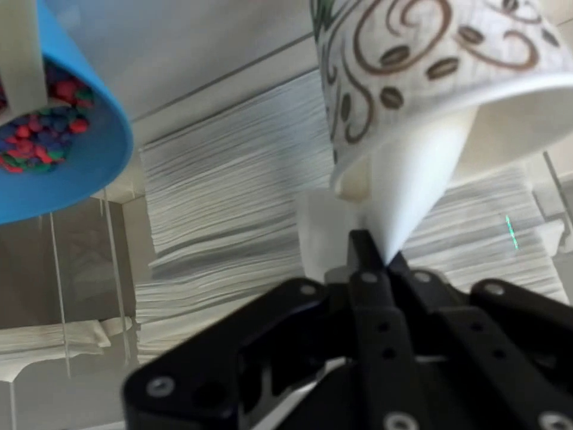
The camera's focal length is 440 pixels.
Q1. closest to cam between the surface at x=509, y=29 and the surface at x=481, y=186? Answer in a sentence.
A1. Comparing how far the surface at x=509, y=29 and the surface at x=481, y=186 are from the camera, the nearer is the surface at x=509, y=29.

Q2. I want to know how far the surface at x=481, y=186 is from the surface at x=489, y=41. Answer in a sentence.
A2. The surface at x=481, y=186 and the surface at x=489, y=41 are 116 millimeters apart.

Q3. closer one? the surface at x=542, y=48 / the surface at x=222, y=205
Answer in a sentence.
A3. Of the surface at x=222, y=205 and the surface at x=542, y=48, the one nearer the lens is the surface at x=542, y=48.

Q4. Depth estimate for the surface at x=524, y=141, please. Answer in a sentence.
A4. The depth of the surface at x=524, y=141 is 166 millimeters.

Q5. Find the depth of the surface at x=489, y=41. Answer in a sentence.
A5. Looking through the camera, the surface at x=489, y=41 is about 116 millimeters away.

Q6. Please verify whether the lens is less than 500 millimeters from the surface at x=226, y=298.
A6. yep

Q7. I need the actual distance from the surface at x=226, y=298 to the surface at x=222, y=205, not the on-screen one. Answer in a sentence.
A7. In the real scene, the surface at x=226, y=298 and the surface at x=222, y=205 are separated by 63 millimeters, point to point.

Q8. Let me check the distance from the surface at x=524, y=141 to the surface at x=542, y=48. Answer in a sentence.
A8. The distance from the surface at x=524, y=141 to the surface at x=542, y=48 is 56 millimeters.

